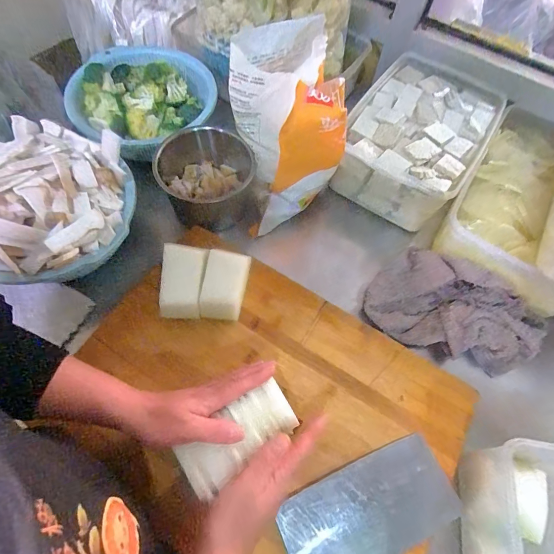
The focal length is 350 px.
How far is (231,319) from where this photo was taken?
1.455 feet

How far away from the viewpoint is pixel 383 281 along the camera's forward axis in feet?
1.664

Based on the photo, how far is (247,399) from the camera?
1.188 ft

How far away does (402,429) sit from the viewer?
411 millimetres

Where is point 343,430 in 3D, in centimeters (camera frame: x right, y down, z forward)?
(7.6, 17.6, 40.6)

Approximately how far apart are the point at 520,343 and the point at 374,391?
0.210 meters

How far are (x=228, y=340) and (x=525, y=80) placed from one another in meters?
0.616

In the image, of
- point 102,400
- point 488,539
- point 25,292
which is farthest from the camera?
point 25,292

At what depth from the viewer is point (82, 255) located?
405 mm

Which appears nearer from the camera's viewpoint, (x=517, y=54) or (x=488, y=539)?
(x=488, y=539)

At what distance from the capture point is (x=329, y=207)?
2.000 ft

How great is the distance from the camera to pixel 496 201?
0.514m

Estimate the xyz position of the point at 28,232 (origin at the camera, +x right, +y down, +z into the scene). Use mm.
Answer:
(-268, -48, 380)

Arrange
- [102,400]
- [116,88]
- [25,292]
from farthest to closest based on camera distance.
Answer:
[116,88] → [25,292] → [102,400]

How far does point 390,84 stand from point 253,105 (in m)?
0.290

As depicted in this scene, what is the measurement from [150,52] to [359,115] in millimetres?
347

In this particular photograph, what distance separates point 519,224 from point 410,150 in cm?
18.1

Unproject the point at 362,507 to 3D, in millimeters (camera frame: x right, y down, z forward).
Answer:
(89, 240, 369)

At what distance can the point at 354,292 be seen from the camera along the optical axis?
0.512m

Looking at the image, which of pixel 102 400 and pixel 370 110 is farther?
pixel 370 110

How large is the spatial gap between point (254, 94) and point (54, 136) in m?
0.272

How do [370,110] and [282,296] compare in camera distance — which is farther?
[370,110]

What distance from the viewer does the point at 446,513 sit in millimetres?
368
